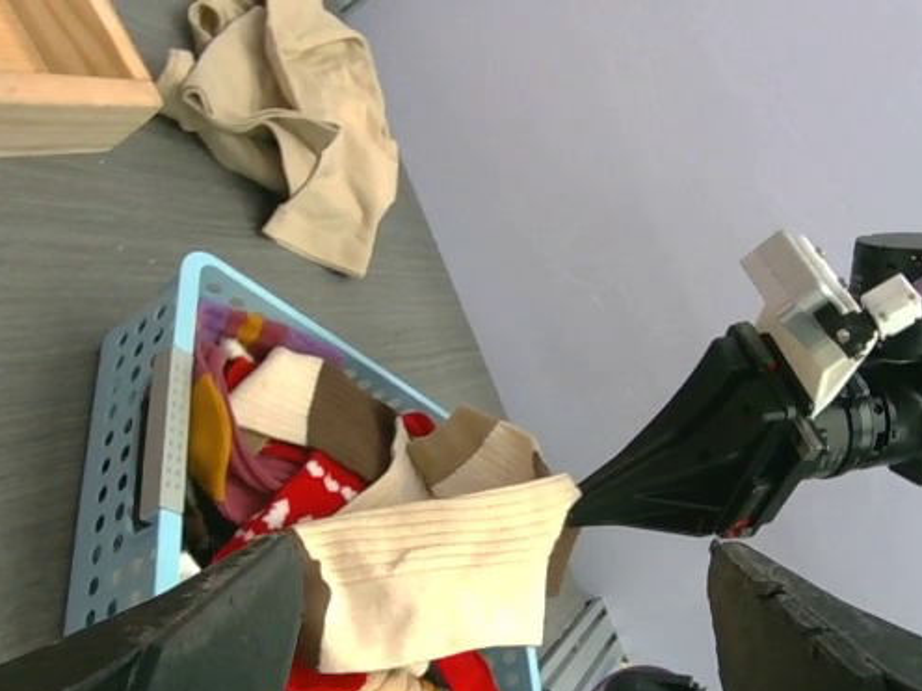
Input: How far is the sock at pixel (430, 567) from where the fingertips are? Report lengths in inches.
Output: 8.8 inches
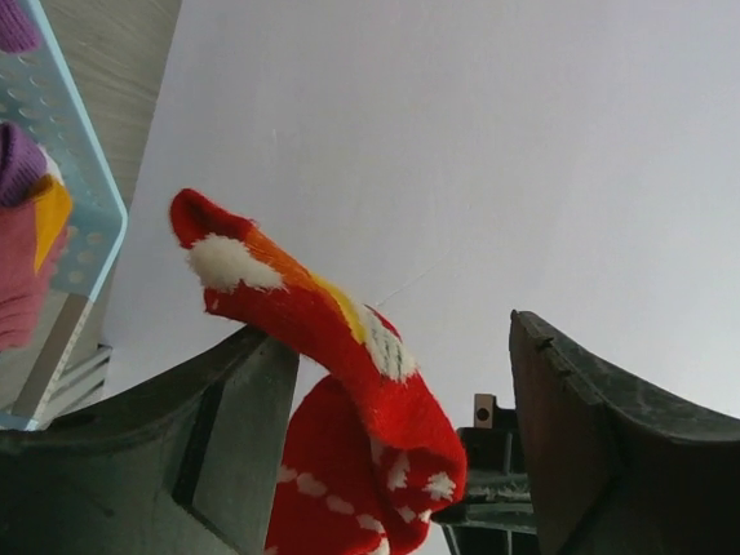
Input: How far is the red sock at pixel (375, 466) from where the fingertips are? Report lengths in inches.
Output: 1.9 inches
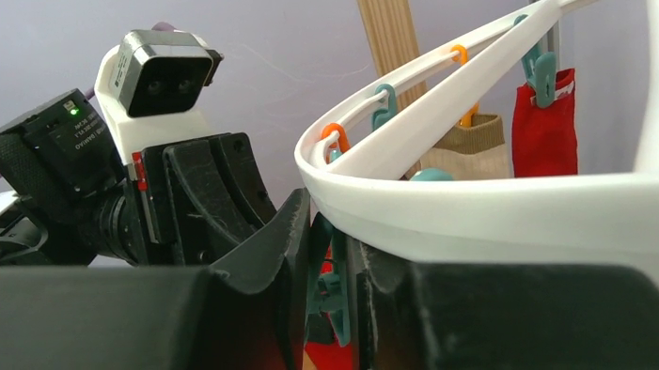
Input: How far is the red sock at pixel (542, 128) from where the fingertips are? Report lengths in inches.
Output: 6.2 inches
